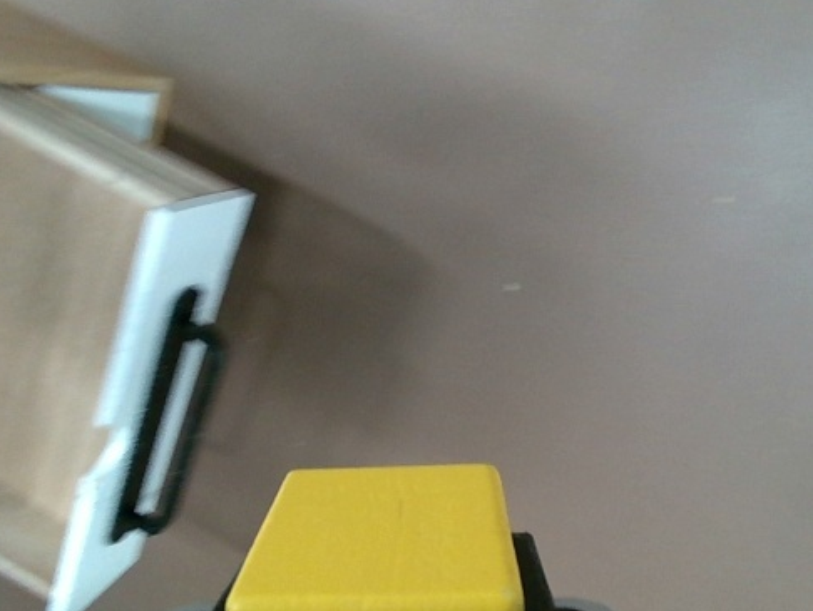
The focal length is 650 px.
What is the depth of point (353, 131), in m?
0.48
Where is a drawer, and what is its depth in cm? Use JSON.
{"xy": [59, 240], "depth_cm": 42.8}
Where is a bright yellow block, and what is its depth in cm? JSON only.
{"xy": [375, 601], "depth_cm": 11.7}
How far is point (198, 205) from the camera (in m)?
0.35
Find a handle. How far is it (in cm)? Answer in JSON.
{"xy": [183, 332], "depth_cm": 37.4}
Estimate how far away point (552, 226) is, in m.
0.46
